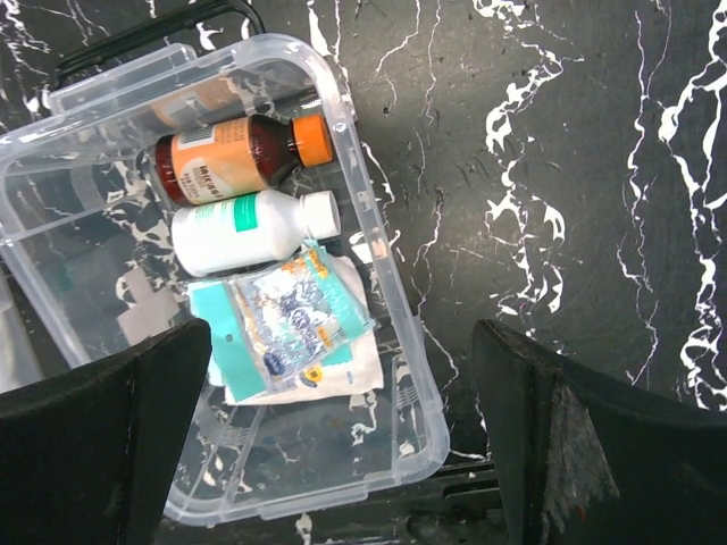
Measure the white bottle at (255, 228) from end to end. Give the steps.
Physical size: about 10.3 cm
Edges: (173, 247), (336, 210)
Apparent size = sqrt((336 - 173)^2 + (247 - 210)^2) = 167 px
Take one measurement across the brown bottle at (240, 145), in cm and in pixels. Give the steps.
Physical size: about 4.2 cm
Edges: (234, 119), (251, 192)
Apparent size = sqrt((251 - 234)^2 + (192 - 119)^2) = 75 px
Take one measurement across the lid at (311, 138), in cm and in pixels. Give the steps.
Physical size: about 2.7 cm
Edges: (306, 117), (318, 163)
Apparent size = sqrt((318 - 306)^2 + (163 - 117)^2) = 48 px
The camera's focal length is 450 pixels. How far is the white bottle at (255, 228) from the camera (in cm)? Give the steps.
Distance = focal length * physical size / apparent size = 450 * 10.3 / 167 = 27.8 cm
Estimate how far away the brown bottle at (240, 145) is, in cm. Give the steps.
Distance = focal length * physical size / apparent size = 450 * 4.2 / 75 = 25.2 cm
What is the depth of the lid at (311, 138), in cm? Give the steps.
Distance = focal length * physical size / apparent size = 450 * 2.7 / 48 = 25.3 cm
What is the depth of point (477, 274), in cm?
31.8
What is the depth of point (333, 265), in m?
0.286
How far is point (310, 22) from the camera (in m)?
0.269
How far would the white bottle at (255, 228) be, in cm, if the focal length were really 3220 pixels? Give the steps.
Distance = focal length * physical size / apparent size = 3220 * 10.3 / 167 = 198.6 cm
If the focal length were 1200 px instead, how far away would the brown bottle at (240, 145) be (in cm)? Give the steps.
Distance = focal length * physical size / apparent size = 1200 * 4.2 / 75 = 67.2 cm
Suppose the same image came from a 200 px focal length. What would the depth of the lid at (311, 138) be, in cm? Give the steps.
Distance = focal length * physical size / apparent size = 200 * 2.7 / 48 = 11.2 cm
